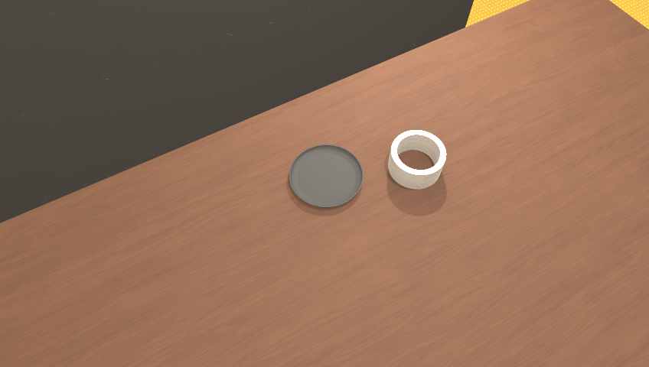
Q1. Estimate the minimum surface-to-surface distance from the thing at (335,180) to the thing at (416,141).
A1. about 0.049 m

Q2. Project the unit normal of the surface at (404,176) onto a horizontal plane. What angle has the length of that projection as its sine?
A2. about 90°

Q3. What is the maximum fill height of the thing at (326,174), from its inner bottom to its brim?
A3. about 0.008 m

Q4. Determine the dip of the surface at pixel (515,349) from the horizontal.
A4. about 0°

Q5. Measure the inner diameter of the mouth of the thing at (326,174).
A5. about 0.130 m

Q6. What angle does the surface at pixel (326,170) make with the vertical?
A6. about 90°

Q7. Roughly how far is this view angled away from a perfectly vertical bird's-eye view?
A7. about 31°

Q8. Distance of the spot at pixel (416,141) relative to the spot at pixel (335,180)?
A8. about 0.167 m

